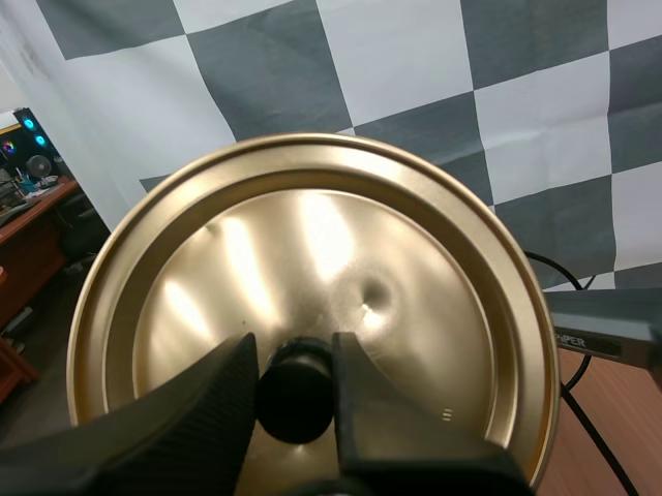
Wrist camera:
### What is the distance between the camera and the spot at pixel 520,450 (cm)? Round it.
Approximately 14 cm

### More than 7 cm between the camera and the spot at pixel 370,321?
Yes

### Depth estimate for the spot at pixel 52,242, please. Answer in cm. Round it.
Approximately 303 cm

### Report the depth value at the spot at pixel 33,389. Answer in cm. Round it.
Approximately 212 cm

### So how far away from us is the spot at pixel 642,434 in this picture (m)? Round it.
Approximately 0.47 m

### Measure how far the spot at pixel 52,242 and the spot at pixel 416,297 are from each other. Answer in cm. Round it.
Approximately 363 cm

